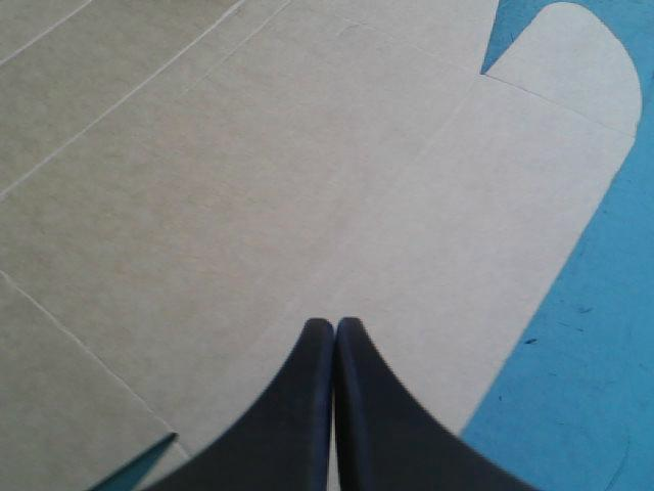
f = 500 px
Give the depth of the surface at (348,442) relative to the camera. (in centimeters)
about 7.7 cm
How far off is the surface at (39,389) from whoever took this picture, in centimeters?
about 23.9 cm
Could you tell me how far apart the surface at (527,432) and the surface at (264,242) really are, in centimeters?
about 15.7 cm
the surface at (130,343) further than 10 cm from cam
yep
